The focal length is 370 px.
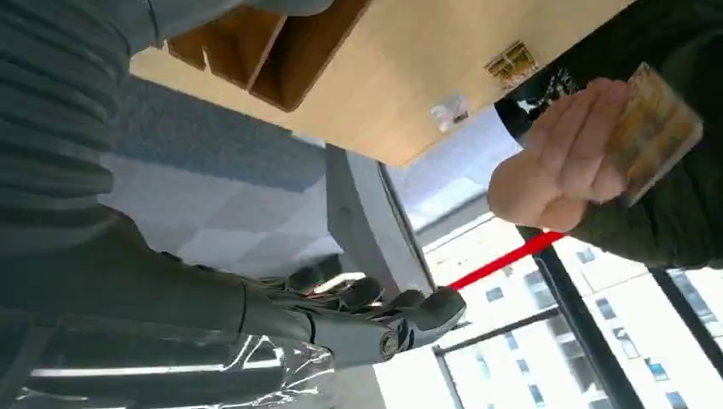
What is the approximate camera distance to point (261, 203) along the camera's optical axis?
7.007ft

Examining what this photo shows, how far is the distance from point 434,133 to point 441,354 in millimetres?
3416

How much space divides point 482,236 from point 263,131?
2.643 metres

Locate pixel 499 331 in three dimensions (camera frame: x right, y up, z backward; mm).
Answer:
(1207, -1093, -3235)

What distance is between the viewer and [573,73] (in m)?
0.733

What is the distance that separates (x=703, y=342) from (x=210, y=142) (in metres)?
3.148

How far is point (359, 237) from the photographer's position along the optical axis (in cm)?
136.0

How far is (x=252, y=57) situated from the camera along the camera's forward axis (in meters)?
0.246

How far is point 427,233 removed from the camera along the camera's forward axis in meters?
3.763

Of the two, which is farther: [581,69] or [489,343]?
[489,343]

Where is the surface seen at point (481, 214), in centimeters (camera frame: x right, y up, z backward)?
(111.6, -6.7, -345.4)

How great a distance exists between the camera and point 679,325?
2441mm

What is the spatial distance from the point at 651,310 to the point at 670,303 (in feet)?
0.399

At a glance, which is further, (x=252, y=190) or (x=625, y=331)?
(x=625, y=331)

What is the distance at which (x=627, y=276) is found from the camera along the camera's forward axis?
105.04 inches

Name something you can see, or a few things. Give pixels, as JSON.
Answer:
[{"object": "card", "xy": [652, 133]}]

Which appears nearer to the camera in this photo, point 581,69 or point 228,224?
point 581,69

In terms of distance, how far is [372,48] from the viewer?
41.2cm
